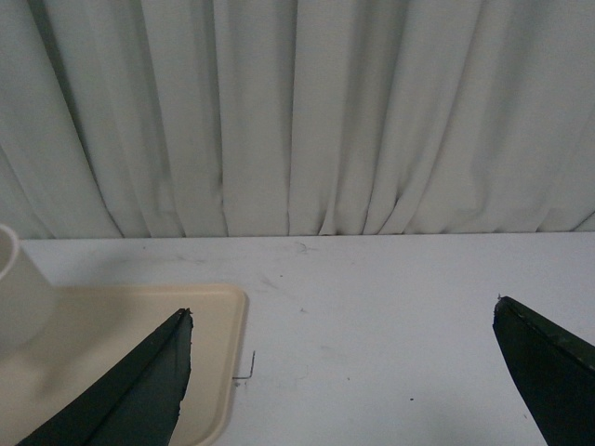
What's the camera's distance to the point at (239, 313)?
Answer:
474 mm
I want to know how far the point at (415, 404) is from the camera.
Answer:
372 mm
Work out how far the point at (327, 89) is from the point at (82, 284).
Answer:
445 mm
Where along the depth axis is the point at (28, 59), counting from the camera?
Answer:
455 mm
